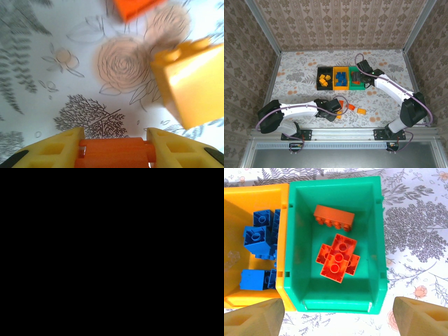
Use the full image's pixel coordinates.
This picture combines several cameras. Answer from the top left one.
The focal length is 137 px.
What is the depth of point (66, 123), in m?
0.11
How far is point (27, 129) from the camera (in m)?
0.11
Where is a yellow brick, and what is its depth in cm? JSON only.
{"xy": [190, 86], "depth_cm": 7.0}
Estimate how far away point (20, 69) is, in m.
0.10
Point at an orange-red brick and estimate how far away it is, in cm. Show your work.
Pixel: (112, 156)
Edge pixels: (84, 152), (154, 152)
Size in pixels = 154 - 84 = 70 px
Real size ≈ 3.9 cm
Depth = focal length · real size / size in pixels = 137 · 3.9 / 70 = 7.6 cm
